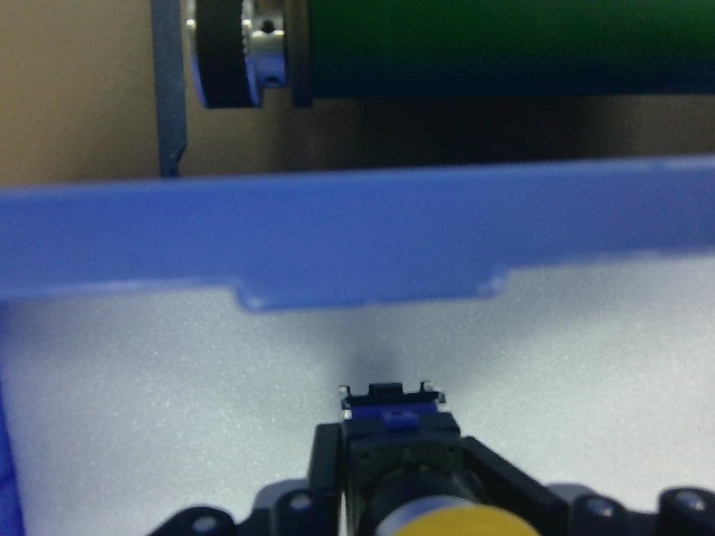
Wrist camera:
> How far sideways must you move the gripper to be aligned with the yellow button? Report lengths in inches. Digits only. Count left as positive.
-0.3
